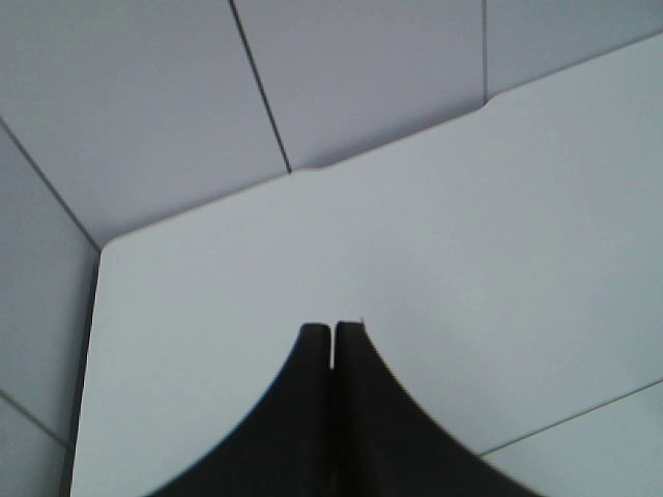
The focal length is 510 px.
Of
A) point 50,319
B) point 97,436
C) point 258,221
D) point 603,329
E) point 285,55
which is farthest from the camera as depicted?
point 258,221

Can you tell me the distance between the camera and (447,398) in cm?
60.1

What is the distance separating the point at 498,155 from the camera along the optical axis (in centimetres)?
88.0

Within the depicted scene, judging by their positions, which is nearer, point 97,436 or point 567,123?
point 97,436

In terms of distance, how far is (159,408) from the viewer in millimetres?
683

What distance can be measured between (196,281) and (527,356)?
51.6 centimetres

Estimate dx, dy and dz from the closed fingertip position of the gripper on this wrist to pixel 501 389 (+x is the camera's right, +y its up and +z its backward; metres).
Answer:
(0.198, -0.157, -0.471)

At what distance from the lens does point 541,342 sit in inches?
24.43

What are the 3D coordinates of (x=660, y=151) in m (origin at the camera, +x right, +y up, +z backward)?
(0.508, 0.114, -0.793)

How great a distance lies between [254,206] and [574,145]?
1.843 feet

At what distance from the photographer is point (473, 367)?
2.032 feet

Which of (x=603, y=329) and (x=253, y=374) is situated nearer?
(x=603, y=329)

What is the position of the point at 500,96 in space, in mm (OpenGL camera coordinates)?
(335, 252, -1005)

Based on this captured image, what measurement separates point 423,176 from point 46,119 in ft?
2.024

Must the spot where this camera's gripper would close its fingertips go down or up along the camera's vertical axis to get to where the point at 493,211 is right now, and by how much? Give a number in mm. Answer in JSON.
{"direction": "up", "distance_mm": 53}

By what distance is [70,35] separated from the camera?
743 millimetres

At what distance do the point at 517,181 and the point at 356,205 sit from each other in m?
0.263

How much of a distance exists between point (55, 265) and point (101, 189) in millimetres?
154

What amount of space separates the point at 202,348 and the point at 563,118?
28.25 inches

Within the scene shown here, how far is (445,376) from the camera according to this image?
0.620m

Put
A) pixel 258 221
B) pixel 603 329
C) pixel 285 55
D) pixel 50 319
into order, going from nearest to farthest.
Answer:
pixel 603 329 → pixel 50 319 → pixel 285 55 → pixel 258 221

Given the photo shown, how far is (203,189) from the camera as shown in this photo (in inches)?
38.00

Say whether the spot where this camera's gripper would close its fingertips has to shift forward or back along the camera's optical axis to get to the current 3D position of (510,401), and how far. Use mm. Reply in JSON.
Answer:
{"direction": "forward", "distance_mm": 460}

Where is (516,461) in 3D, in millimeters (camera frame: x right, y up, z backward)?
(194, -244, -535)

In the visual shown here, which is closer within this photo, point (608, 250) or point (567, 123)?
point (608, 250)

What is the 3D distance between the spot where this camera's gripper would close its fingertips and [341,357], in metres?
0.023

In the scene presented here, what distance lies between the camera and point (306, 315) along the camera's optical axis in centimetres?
73.5
